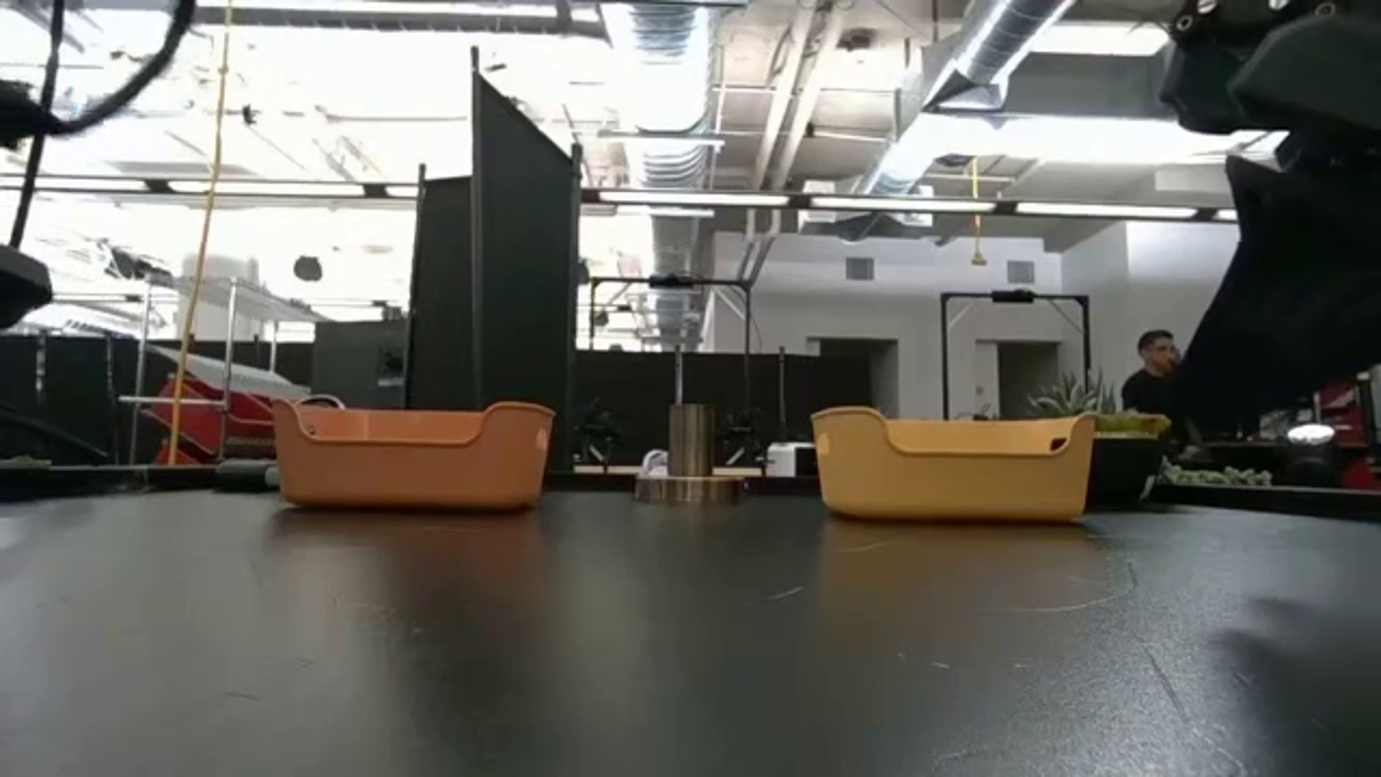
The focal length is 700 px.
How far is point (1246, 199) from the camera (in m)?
0.200
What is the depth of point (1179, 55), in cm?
23.8
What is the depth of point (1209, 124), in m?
0.267
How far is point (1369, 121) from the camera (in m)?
0.149
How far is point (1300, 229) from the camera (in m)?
0.198
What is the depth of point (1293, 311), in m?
0.198
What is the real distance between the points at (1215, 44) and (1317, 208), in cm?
7.3
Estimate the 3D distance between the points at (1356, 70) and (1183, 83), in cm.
9.4
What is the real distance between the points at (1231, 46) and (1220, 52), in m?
0.006
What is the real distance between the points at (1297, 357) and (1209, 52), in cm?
10.2
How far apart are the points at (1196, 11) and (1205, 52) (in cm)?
1.3
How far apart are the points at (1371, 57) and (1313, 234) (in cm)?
6.1
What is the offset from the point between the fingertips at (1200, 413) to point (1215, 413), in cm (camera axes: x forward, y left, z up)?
1.7, -1.8, -0.1
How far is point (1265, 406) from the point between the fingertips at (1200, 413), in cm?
2.9
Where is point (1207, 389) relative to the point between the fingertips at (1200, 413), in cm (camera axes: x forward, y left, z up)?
-2.8, 1.8, 0.8
